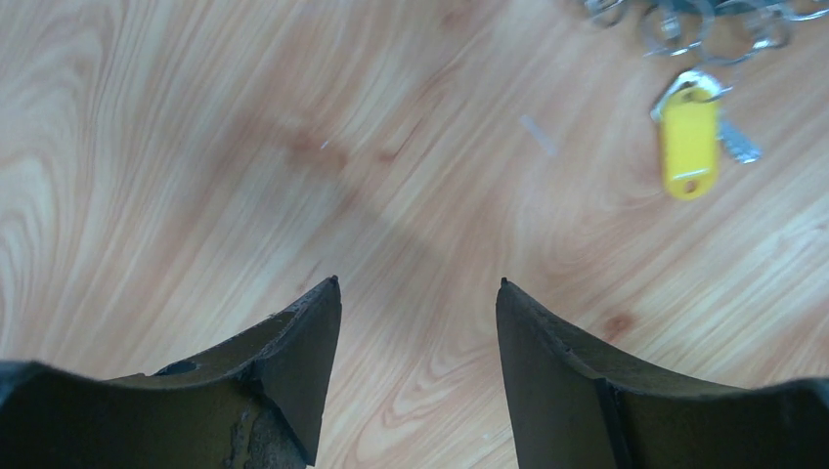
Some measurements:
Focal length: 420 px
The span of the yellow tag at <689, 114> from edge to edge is 2.3 cm.
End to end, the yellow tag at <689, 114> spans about 4.8 cm.
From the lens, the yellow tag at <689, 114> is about 17.4 cm away.
